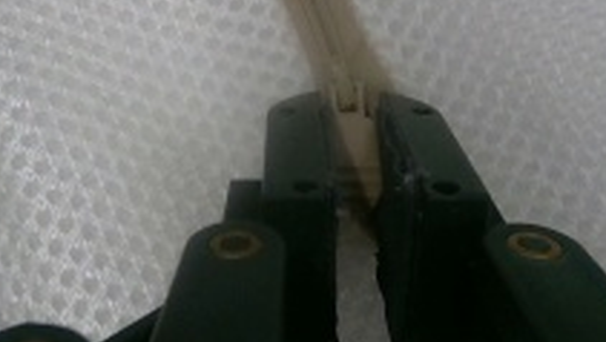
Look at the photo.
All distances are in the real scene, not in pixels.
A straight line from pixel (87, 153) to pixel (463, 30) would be 7.4 cm long.
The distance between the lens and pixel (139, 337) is 6.7 cm.
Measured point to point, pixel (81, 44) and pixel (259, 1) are 3.4 cm apart.
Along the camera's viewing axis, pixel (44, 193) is 10.0 cm out.
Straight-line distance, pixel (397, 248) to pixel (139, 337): 3.5 cm.
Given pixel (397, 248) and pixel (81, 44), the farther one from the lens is pixel (81, 44).
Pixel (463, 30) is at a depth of 12.1 cm.
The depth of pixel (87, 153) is 10.3 cm.
